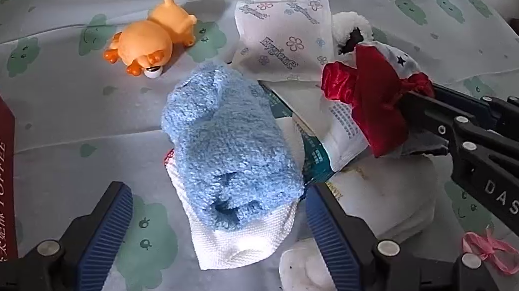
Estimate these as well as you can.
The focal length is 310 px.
Operator: Should I advise someone starting from the red satin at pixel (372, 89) to search to the left in the image for the orange toy?
Robot: yes
Operator: If a vertical line swept across the image from right to left, which would it hit last: the red satin or the orange toy?
Robot: the orange toy
Operator: If the arm drove the camera straight at either of the orange toy or the red satin at the same speed, which would leave less time to stop before impact?
Robot: the red satin
Operator: In a nearest-first ordering of the red satin and the orange toy by distance from the camera, would placing the orange toy second be wrong or correct?
Robot: correct
